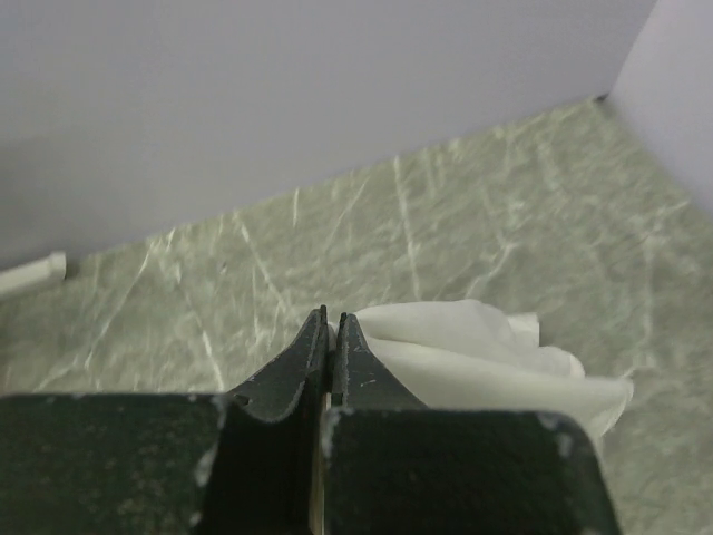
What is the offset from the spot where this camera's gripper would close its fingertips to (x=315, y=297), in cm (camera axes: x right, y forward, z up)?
(-4.2, 38.4, -1.5)

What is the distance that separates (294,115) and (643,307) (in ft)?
1.526

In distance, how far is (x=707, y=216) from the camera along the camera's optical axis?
553 mm

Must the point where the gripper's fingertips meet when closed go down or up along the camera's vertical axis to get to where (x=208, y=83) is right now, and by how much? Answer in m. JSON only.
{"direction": "up", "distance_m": 0.212}

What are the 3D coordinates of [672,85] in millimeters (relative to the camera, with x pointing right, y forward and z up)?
(421, 573, 246)

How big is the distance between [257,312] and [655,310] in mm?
465

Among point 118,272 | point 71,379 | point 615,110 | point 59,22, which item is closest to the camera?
point 59,22

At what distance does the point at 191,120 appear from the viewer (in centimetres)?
47.8

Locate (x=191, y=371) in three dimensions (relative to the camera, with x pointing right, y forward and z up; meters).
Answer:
(-0.188, 0.498, -0.116)

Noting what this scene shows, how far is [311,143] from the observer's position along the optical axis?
56.1 cm

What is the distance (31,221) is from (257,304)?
28.8cm

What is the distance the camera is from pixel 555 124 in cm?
64.3

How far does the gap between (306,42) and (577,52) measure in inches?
15.05

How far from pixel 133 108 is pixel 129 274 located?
0.722 feet

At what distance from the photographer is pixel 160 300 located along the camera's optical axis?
54.4 cm

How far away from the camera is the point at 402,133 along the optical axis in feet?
1.969

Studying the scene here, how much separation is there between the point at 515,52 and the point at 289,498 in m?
0.615

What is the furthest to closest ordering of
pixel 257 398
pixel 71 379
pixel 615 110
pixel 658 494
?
pixel 615 110, pixel 71 379, pixel 658 494, pixel 257 398

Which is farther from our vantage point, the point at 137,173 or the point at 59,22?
the point at 137,173

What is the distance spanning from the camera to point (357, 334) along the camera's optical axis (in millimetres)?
121

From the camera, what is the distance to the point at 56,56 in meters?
0.382

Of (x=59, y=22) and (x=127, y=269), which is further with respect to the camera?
(x=127, y=269)

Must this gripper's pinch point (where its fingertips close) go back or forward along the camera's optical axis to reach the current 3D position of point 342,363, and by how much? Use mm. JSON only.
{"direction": "back", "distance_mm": 50}

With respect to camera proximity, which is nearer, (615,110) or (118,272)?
(118,272)

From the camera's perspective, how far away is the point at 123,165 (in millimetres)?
496

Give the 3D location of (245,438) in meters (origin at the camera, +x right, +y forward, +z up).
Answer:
(-0.011, 0.043, -0.017)

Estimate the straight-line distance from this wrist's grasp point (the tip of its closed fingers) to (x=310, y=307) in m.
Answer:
0.381
